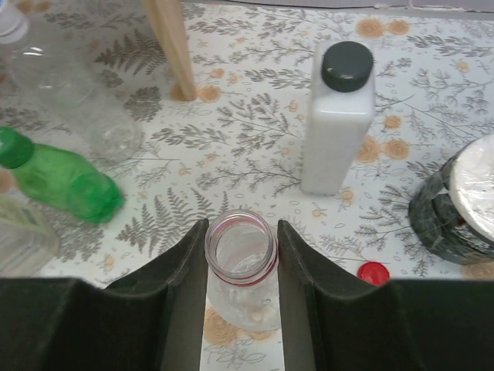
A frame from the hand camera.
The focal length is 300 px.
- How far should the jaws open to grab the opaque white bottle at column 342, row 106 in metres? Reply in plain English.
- 0.044 m, roughly.
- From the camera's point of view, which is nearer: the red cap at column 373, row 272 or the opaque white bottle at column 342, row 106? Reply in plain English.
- The opaque white bottle is nearer.
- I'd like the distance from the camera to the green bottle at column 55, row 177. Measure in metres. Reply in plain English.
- Around 0.279 m.
